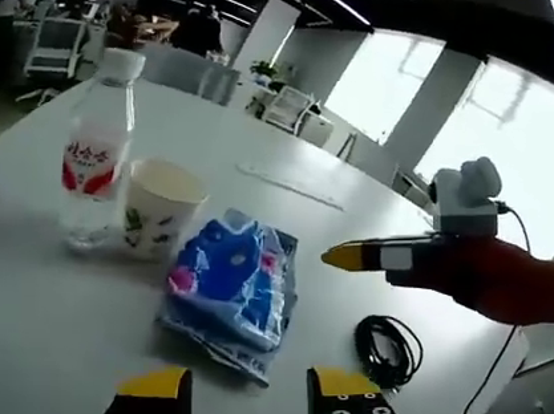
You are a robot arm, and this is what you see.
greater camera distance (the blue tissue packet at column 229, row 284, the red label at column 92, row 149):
The blue tissue packet.
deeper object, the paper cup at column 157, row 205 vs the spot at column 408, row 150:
The spot at column 408, row 150.
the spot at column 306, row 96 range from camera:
339.8cm.
